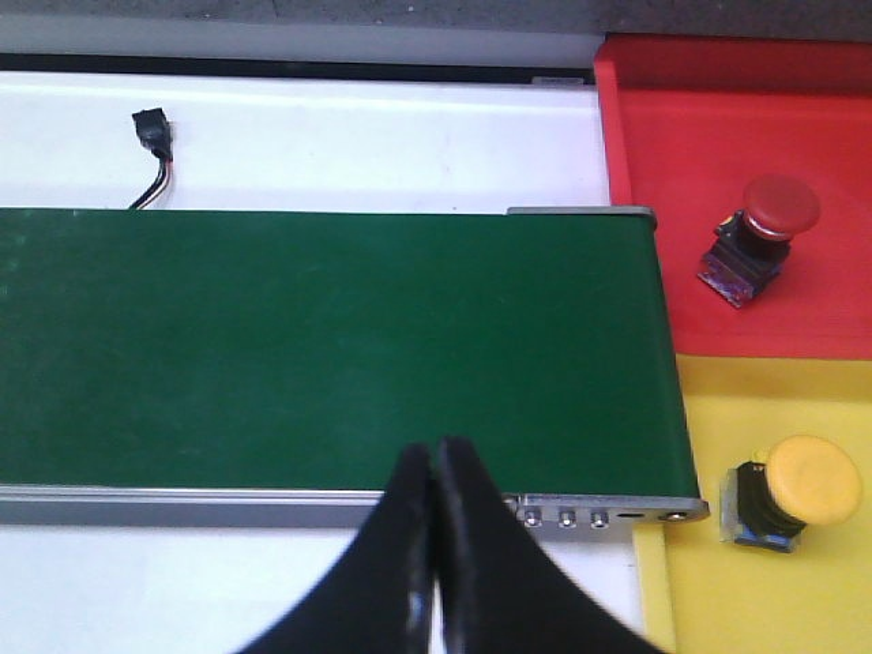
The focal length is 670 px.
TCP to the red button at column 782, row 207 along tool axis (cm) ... 24.7
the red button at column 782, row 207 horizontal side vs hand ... right
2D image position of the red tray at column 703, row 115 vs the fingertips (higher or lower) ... higher
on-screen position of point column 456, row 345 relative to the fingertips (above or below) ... above
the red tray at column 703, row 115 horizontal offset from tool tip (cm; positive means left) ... -18.9
